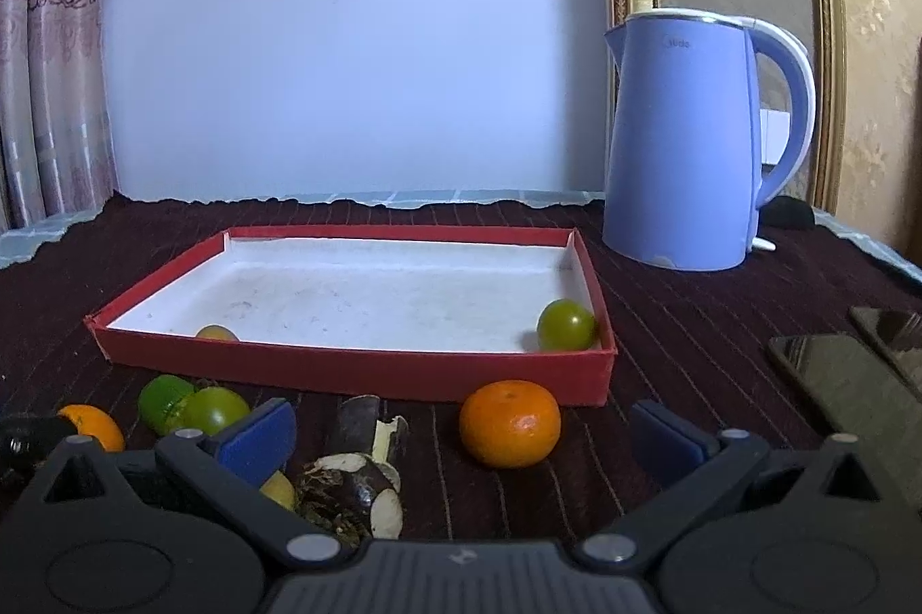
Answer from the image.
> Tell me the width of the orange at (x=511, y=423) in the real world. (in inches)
1.7 inches.
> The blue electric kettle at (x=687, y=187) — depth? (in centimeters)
40.2 centimeters.
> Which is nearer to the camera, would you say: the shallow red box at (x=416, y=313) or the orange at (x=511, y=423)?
The orange.
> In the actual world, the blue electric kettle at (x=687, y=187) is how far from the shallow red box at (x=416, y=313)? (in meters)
0.255 meters.
